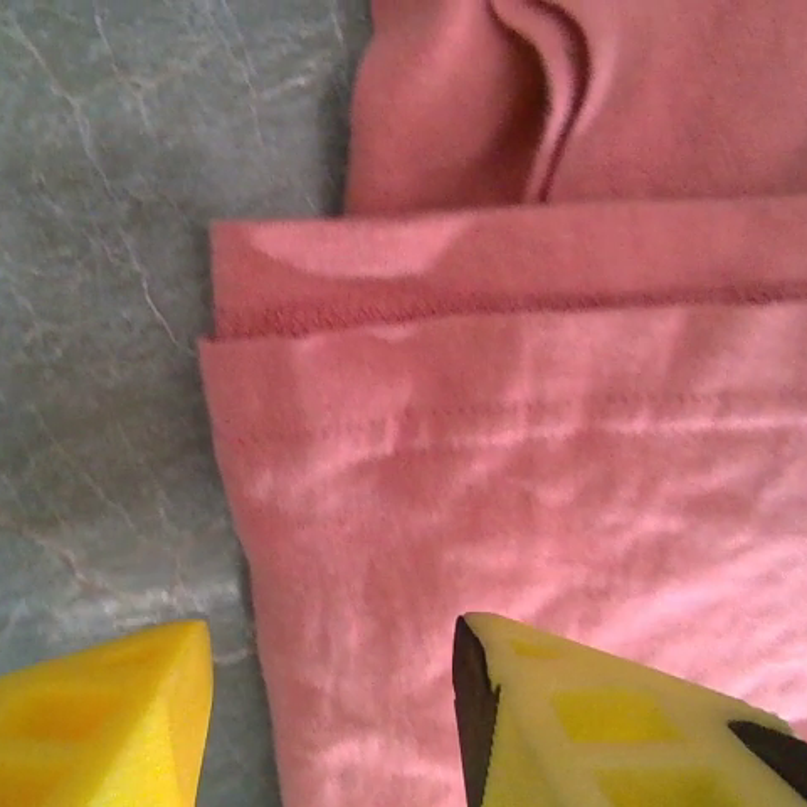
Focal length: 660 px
planar end effector move to the salmon-pink cloth at pixel (575,416) - Right: 4.8 cm / up: 1.4 cm
end effector approach distance the salmon-pink cloth at pixel (575,416) - 4.7 cm
